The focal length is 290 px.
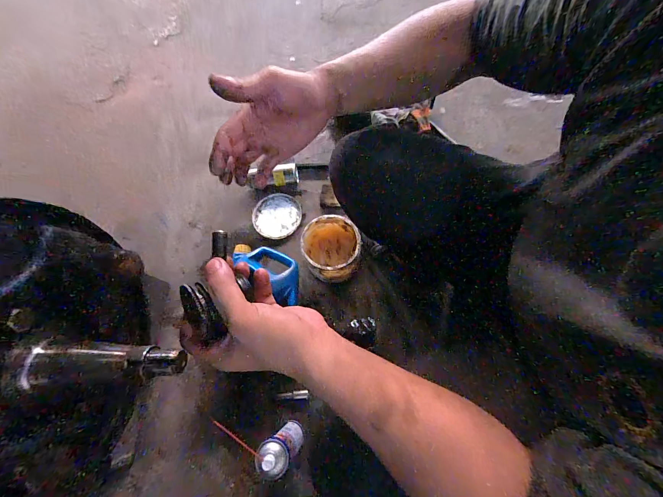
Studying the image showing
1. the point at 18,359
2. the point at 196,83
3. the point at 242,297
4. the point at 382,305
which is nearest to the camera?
the point at 242,297

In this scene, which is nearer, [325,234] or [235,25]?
[325,234]

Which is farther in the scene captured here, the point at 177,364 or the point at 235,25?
the point at 235,25

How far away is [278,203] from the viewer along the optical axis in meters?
0.931

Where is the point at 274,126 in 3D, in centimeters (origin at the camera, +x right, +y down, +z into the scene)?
(-6.6, -14.0, 33.3)

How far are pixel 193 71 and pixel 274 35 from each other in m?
0.537

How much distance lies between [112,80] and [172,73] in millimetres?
236

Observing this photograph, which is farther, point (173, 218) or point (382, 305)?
point (173, 218)

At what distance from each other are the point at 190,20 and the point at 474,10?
157.5cm

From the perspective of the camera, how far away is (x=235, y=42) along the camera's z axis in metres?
1.495

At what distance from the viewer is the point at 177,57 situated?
132.3 centimetres

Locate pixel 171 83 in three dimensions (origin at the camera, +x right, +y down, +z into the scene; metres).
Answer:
(-0.708, -0.732, 1.279)

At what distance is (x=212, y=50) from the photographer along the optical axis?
4.752 ft

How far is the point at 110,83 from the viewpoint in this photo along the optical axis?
1204mm

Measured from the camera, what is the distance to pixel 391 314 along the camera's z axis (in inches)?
30.72

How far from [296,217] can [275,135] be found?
0.562 meters

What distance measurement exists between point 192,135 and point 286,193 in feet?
2.191

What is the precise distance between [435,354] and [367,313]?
0.643 ft

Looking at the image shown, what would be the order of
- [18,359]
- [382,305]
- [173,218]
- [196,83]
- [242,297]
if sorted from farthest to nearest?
1. [196,83]
2. [173,218]
3. [382,305]
4. [18,359]
5. [242,297]

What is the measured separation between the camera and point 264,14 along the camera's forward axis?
4.680 ft

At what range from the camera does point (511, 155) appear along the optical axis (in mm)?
984

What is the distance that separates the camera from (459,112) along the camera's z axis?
0.949 meters

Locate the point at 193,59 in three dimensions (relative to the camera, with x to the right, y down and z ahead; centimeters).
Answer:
(-66.1, -90.2, 138.2)
